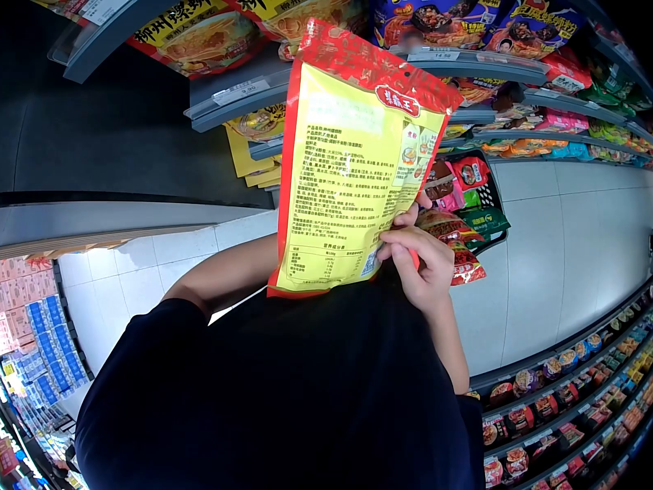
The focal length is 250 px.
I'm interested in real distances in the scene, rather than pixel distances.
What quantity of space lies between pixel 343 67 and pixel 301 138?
0.067 metres

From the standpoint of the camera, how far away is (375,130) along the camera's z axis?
184mm

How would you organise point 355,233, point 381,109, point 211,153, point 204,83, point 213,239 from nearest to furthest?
point 381,109 < point 355,233 < point 204,83 < point 211,153 < point 213,239

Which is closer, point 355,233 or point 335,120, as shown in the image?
point 335,120

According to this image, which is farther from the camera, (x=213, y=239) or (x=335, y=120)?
(x=213, y=239)

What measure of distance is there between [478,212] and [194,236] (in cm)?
163.6

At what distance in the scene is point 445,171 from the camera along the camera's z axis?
2.269 ft

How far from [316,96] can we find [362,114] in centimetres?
3.8

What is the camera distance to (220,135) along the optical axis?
78.3 cm

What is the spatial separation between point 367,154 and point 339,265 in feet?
0.369

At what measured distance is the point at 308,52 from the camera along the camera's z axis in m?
0.135

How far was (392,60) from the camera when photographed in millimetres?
169

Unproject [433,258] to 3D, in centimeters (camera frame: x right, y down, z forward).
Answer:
(11.4, 1.4, 24.9)

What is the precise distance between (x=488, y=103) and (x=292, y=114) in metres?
0.778

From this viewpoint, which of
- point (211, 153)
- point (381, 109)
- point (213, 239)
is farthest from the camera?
point (213, 239)

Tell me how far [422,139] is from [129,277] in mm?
2274

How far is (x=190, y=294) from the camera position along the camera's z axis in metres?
0.278

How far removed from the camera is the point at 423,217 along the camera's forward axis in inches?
31.39

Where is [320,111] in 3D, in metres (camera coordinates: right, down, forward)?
(-0.003, -0.097, 0.165)

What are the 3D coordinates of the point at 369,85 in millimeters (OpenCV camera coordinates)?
(38, -132, 176)

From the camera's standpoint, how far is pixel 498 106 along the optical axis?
1.863 feet

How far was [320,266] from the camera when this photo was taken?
0.804 feet
